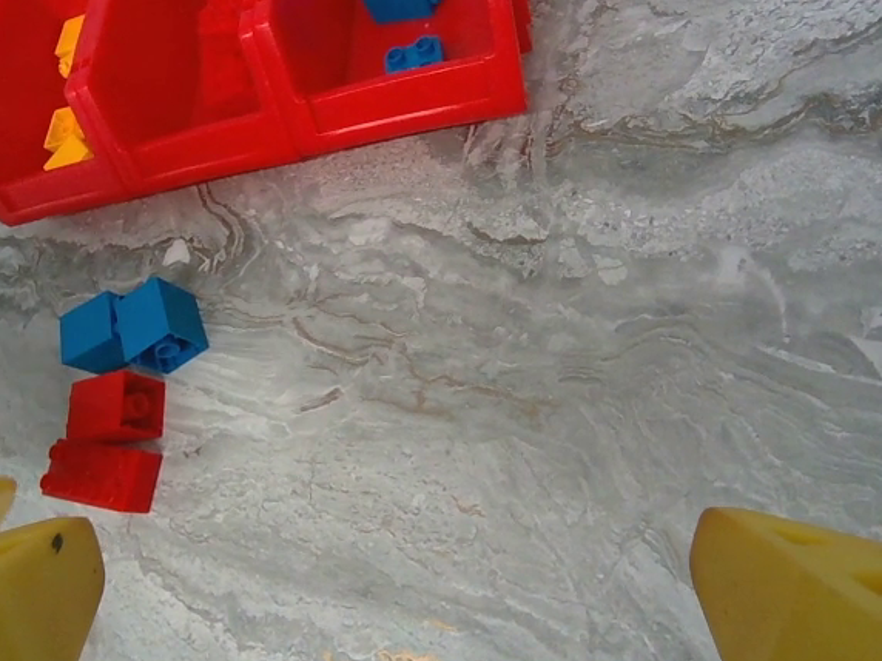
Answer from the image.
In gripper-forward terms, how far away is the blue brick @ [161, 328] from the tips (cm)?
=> 21.3 cm
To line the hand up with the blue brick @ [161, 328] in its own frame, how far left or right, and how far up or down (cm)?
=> Left: 12.1 cm and down: 6.9 cm
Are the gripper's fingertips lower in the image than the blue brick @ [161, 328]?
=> Yes
